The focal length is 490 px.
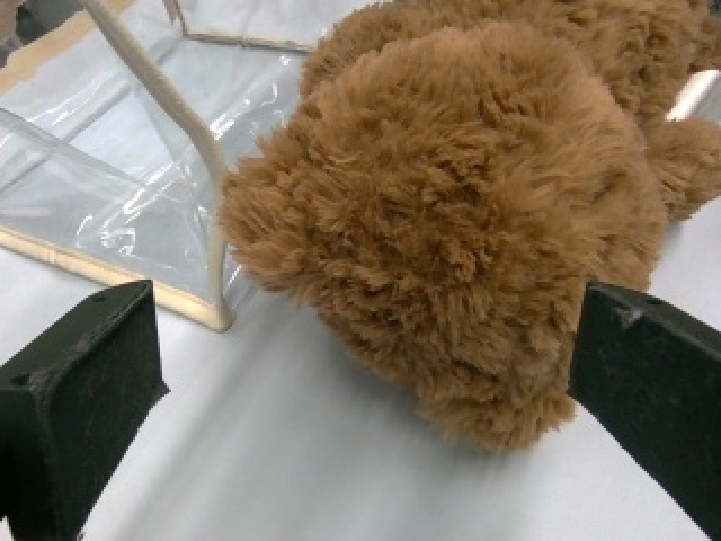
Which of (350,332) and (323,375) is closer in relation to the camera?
(350,332)

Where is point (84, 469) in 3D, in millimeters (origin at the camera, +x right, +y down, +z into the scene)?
(-40, 29, 67)

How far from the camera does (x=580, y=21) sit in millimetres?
172

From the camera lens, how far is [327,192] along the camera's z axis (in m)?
0.143

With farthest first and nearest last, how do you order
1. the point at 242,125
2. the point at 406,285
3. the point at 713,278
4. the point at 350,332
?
1. the point at 242,125
2. the point at 713,278
3. the point at 350,332
4. the point at 406,285

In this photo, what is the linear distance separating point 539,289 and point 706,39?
19.8 cm

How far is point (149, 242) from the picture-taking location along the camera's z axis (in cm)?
27.2

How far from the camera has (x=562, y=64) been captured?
0.446ft

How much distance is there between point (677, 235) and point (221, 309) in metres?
0.235

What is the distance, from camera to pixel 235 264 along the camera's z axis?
26.0 cm

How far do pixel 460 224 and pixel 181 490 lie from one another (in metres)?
0.155

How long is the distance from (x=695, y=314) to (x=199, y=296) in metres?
0.237

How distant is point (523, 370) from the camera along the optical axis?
5.45 inches

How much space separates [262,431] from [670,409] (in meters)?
0.169

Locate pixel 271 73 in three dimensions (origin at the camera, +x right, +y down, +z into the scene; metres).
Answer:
(-0.069, -0.151, 0.370)

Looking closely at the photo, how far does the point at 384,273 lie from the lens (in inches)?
5.27

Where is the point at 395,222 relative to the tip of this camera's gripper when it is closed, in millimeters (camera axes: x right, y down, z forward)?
(8, -20, 18)

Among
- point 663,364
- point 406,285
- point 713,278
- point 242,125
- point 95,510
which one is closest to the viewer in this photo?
point 663,364

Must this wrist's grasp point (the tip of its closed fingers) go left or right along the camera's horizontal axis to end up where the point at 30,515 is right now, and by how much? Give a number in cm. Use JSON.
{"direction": "left", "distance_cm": 4.4}

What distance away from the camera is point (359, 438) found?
0.204 meters

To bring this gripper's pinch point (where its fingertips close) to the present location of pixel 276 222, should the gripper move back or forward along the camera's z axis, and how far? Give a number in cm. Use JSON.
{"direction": "forward", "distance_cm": 3.7}

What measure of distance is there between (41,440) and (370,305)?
9.3 centimetres

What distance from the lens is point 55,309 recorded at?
0.246 meters

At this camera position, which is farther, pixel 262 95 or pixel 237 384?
pixel 262 95

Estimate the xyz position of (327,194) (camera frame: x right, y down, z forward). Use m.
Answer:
(-0.010, -0.022, 0.143)

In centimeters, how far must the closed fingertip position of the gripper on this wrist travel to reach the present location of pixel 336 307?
3.5

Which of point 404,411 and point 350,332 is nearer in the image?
point 350,332
